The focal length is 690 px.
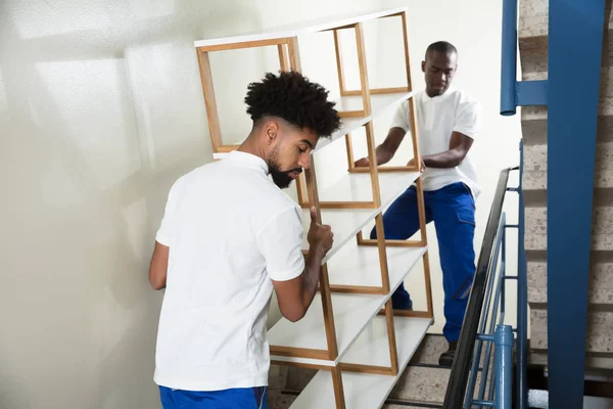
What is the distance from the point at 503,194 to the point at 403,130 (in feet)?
3.76

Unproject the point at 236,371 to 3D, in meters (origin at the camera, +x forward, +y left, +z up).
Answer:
(1.87, 0.19, -0.45)

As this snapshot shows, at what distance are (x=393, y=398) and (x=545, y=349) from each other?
857 millimetres

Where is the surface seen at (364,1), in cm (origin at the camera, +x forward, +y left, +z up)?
(468, -39, 138)

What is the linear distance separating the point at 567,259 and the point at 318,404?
1106 millimetres

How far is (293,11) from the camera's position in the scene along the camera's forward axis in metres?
3.53

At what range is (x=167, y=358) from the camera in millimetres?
1908

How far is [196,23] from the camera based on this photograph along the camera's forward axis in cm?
257

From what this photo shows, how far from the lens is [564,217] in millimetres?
2100

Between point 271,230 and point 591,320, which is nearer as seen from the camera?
point 271,230

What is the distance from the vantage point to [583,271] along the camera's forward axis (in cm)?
220

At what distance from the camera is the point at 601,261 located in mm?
2342

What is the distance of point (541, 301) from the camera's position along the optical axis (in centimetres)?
248

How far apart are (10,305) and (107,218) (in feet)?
1.43

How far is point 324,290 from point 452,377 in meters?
1.17

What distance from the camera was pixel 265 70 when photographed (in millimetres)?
3221

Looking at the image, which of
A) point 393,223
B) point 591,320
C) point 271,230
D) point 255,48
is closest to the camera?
point 271,230

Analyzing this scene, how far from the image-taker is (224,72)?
2840 mm

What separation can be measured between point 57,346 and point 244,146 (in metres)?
0.77

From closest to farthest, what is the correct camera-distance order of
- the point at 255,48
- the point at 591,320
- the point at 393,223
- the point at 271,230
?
the point at 271,230 < the point at 591,320 < the point at 255,48 < the point at 393,223

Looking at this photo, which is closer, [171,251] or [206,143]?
[171,251]

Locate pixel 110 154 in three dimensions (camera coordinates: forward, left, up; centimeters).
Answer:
(212, 60, 15)

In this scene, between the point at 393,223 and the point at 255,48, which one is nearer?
the point at 255,48
